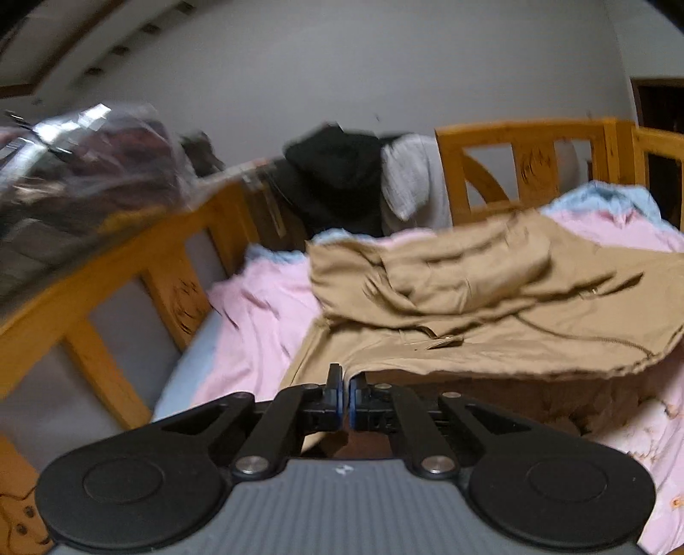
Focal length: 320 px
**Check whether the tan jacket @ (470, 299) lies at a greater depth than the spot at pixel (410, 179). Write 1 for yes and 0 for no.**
0

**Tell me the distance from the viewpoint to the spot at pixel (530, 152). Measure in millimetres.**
624

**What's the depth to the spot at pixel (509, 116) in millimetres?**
1896

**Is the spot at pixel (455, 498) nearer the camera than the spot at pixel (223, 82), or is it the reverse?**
spot at pixel (455, 498)

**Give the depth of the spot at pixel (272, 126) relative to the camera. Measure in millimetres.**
2061

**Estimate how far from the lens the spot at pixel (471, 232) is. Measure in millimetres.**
504

